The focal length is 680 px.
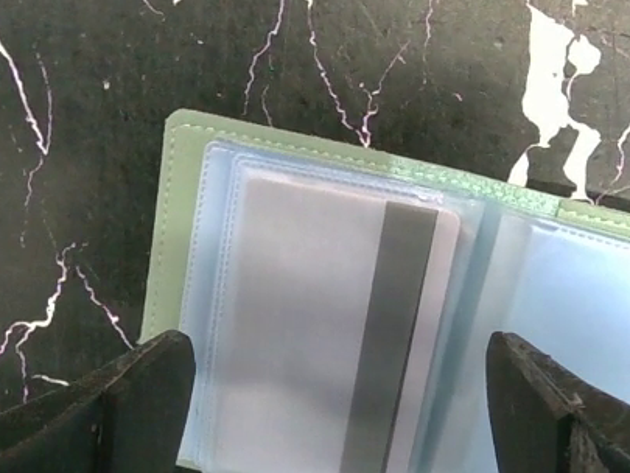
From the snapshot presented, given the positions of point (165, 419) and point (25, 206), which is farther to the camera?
point (25, 206)

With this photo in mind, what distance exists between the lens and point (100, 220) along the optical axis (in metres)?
0.194

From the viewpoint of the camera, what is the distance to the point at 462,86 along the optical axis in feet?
0.543

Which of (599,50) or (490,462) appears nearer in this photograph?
(599,50)

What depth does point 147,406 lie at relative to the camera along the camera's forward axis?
11.9 cm

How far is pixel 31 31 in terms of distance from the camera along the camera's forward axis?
18.4 centimetres

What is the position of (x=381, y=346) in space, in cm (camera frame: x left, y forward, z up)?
(-1.8, 17.8, -2.9)

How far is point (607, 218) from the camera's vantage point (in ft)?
0.514

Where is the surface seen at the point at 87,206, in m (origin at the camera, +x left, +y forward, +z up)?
(0.063, 0.194, 0.008)

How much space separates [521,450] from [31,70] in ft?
0.512

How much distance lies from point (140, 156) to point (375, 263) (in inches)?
2.75

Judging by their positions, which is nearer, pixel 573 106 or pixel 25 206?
pixel 573 106

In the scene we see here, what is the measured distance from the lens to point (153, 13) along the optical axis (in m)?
0.177

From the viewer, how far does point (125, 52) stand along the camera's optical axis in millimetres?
181

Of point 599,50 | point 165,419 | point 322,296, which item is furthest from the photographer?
point 322,296

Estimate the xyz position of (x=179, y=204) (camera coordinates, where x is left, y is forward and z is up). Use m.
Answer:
(0.035, 0.182, 0.008)

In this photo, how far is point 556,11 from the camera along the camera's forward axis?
15.7 centimetres

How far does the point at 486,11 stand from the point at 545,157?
38 millimetres

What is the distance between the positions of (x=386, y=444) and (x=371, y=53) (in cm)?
10.5

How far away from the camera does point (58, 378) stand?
0.210 m

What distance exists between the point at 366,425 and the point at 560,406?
9.9 cm

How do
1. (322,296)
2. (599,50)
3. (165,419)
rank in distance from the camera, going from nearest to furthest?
(165,419) → (599,50) → (322,296)

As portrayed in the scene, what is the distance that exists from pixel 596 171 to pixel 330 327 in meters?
0.079
